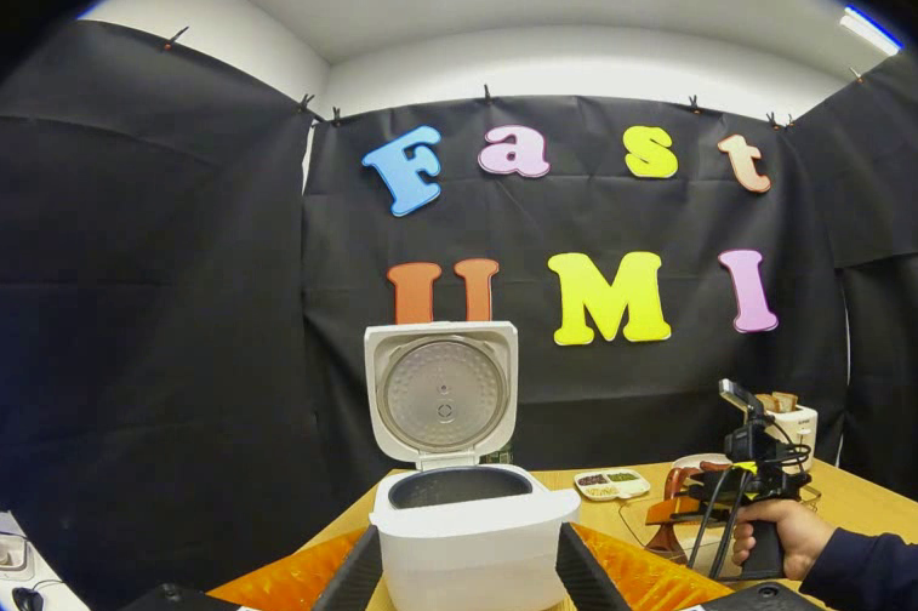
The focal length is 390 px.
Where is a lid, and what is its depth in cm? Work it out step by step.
Location: (439, 364)
Edges: (369, 400), (515, 389)
Span in the image = √((515 - 369)² + (400 - 389)²) = 146 px
True span ≈ 21.6 cm
Distance from the camera = focal length · true span / span in the image = 390 · 21.6 / 146 = 57.7 cm
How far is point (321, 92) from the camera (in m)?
1.249
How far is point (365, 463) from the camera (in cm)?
104.3
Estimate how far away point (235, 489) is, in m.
0.724
